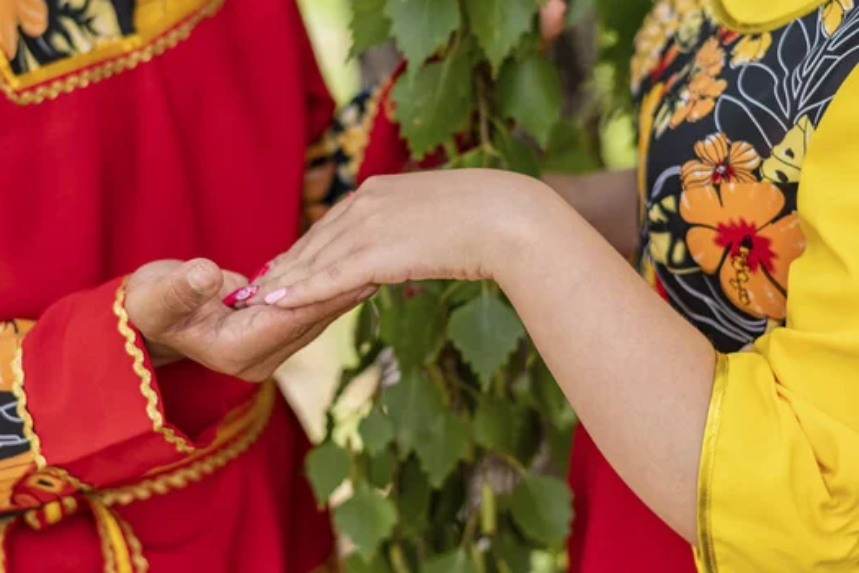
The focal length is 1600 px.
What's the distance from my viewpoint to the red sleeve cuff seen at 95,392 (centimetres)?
90.5 centimetres
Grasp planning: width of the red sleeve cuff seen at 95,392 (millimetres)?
108 millimetres
